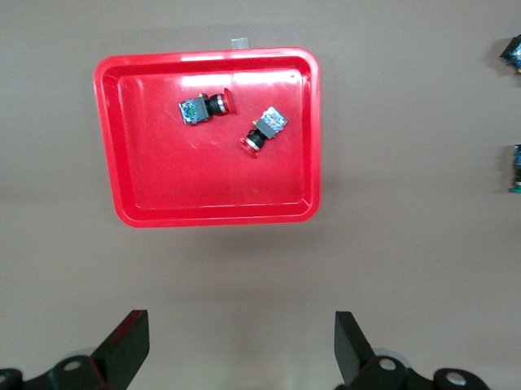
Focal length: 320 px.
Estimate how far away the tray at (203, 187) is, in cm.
48.8
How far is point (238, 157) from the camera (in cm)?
51.3
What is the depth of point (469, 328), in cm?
59.3
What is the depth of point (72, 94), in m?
0.492
